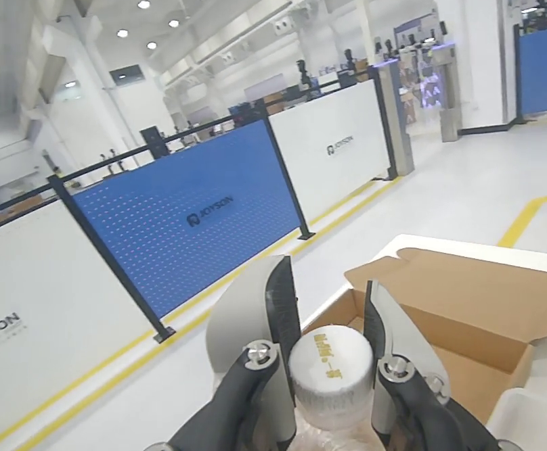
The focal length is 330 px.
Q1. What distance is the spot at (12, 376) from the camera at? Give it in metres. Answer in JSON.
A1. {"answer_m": 1.89}

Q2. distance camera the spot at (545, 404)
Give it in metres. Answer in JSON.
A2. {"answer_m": 0.25}

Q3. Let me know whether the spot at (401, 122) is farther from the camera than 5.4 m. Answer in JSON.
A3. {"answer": false}

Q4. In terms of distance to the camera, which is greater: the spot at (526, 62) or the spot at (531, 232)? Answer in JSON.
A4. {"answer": "spot at (526, 62)"}

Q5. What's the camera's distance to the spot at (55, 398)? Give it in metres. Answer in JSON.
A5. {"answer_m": 2.02}

